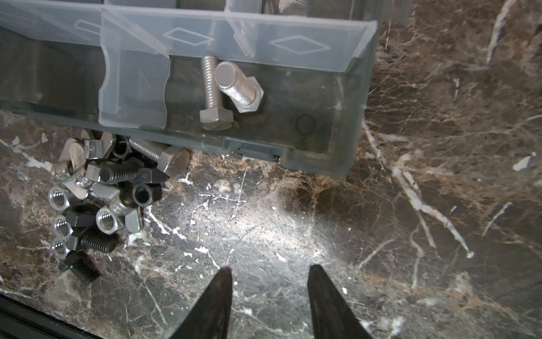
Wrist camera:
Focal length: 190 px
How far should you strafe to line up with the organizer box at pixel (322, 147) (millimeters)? 42 mm right.
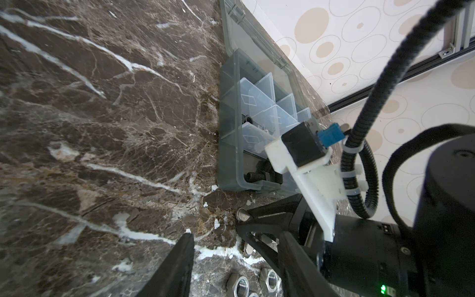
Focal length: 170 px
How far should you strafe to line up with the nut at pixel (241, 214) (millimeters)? 10 mm right.
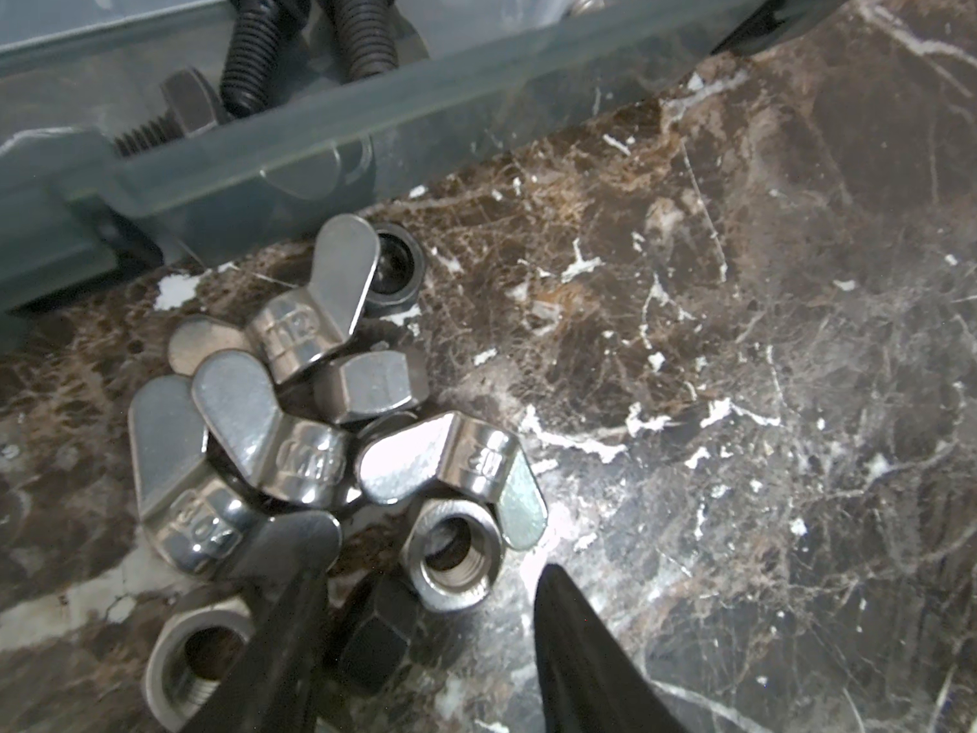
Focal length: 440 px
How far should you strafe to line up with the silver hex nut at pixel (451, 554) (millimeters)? 7 mm right.
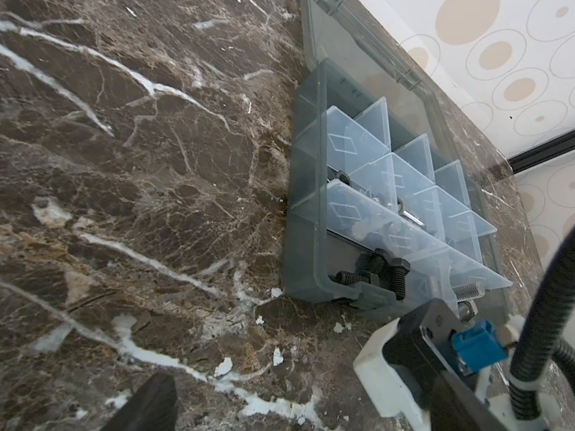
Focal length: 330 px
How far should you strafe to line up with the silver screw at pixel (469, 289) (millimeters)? 177 mm right.
